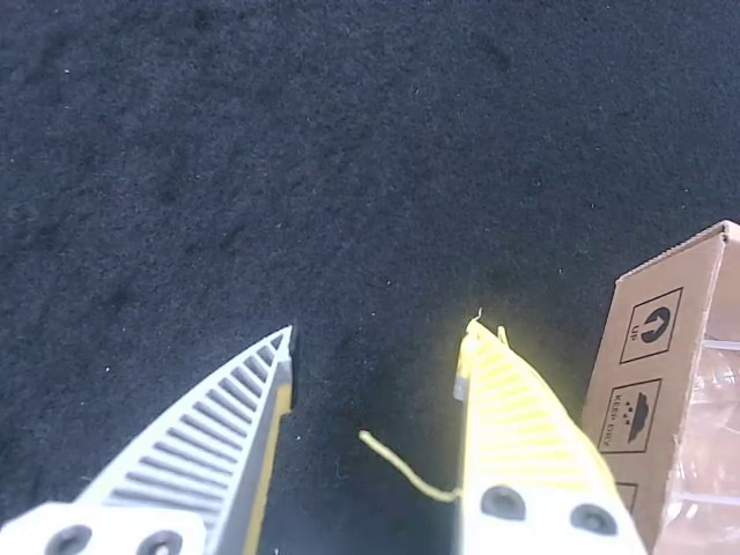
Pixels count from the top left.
The range from the camera to point column 649, row 224 is 208 millimetres.
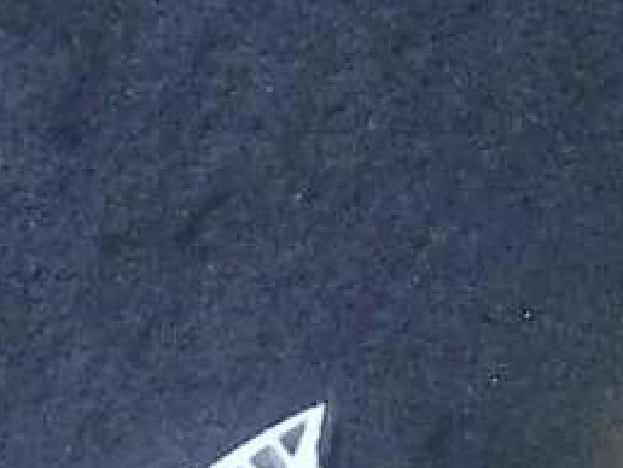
The range from the camera to point column 189, row 240 is 183 millimetres.
